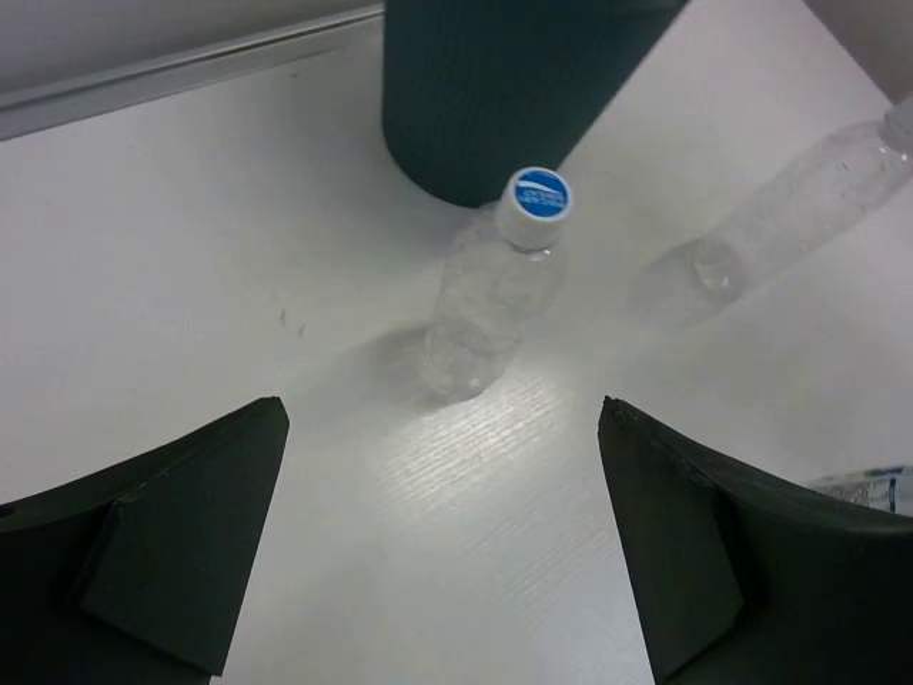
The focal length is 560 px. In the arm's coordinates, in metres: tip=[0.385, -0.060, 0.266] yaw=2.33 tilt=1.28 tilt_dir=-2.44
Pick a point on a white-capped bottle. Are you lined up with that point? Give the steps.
White-capped bottle: pixel (505, 271)
Where the gripper would land if lowered vertically: (383, 517)
Gap right in the image ≈ 0.046 m
Gap up in the image ≈ 0.097 m
Image right, in the arm's axes = (cos(yaw), sin(yaw)) = (cos(2.33), sin(2.33)) = (-0.688, 0.725)
Image up, in the arm's axes = (-sin(yaw), cos(yaw)) = (-0.725, -0.688)
Move = gap right × image right + gap up × image up = 0.046 × (-0.688, 0.725) + 0.097 × (-0.725, -0.688) = (-0.102, -0.033) m
Goal = tip + move = (0.385, -0.060) + (-0.102, -0.033) = (0.283, -0.093) m
Length of the move = √((-0.102)² + (-0.033)²) = 0.107 m
Lined up (within 0.02 m)? 0.107 ≥ 0.02, so no
